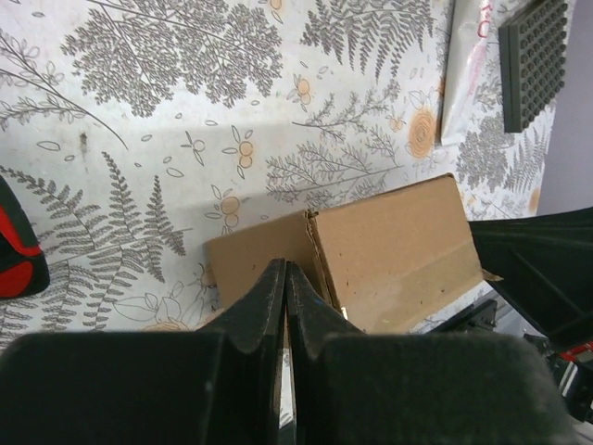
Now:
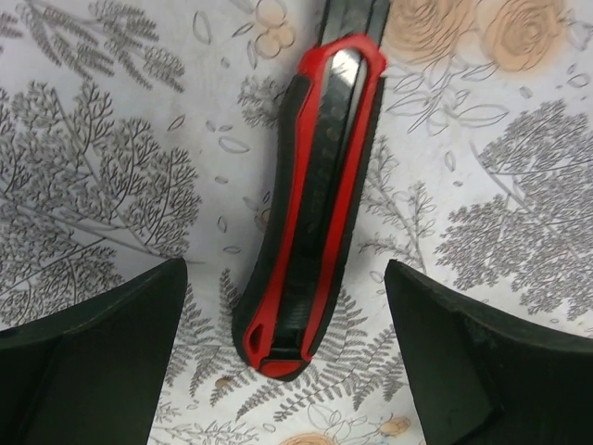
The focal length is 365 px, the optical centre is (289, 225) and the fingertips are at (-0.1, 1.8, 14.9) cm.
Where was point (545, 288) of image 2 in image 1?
[218, 78]
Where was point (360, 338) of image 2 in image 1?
[97, 212]
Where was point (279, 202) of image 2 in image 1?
out of view
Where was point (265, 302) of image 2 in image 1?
out of view
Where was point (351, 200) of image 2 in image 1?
out of view
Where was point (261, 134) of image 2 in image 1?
out of view
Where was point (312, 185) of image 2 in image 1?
out of view
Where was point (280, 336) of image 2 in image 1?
out of view
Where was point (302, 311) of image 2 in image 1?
out of view
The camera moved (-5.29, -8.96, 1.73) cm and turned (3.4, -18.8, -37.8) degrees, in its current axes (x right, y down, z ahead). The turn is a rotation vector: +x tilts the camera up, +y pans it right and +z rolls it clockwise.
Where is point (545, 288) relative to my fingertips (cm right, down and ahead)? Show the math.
Match in image 1: (218, 78)
Lens distortion: small
With the camera's turn undone = (218, 78) rotated by (-3.4, 18.8, 37.8) degrees = (430, 123)
Shift in y = 123 - 288 = -165 px
Pixels from centre = 123 - 225 = -102 px
Depth = (focal length · move down - pixels from centre · move ahead) / shift = (365 · (-8.96) - (-102) · 1.73) / (-165) = (-3270.4 - (-176.46)) / (-165) = -3093.94 / (-165) = 18.8 cm
Right of the camera ≈ 13.4 cm
Down from the camera ≈ 3.3 cm
From the fingertips = (right, down, depth) - fingertips = (13.4, 3.3, 18.8) - (-0.1, 1.8, 14.9) = (13.5, 1.5, 3.9) cm
Between the fingers? no
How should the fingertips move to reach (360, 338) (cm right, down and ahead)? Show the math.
Match in image 1: (97, 212)
Lens distortion: small
With the camera's turn undone = (97, 212) rotated by (-3.4, 18.8, 37.8) degrees = (260, 165)
Shift in y = 165 - 338 = -173 px
Pixels from centre = 165 - 225 = -60 px
Depth = (focal length · move down - pixels from centre · move ahead) / shift = (365 · (-8.96) - (-60) · 1.73) / (-173) = (-3270.4 - (-103.8)) / (-173) = -3166.6 / (-173) = 18.3 cm
Right of the camera = (x - centre x) · depth / focal length = (360 - 289) · 18.3 / 365 = 3.6 cm
Down from the camera = (y - centre y) · depth / focal length = (338 - 225) · 18.3 / 365 = 5.7 cm
From the fingertips = (right, down, depth) - fingertips = (3.6, 5.7, 18.3) - (-0.1, 1.8, 14.9) = (3.7, 3.9, 3.4) cm
Between the fingers? no
